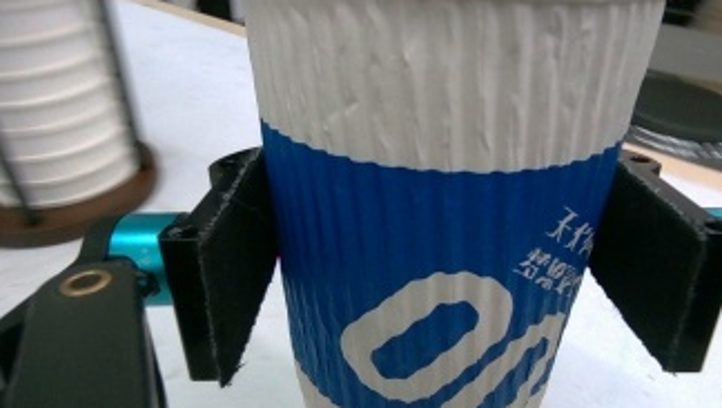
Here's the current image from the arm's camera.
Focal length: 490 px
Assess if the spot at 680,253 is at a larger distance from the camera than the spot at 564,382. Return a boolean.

False

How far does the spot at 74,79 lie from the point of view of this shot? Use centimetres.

24.1

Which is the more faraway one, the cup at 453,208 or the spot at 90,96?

spot at 90,96

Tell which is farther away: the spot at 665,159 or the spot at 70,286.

spot at 665,159

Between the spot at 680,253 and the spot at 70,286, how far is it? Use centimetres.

8.9

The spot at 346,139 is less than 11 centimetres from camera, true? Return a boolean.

True

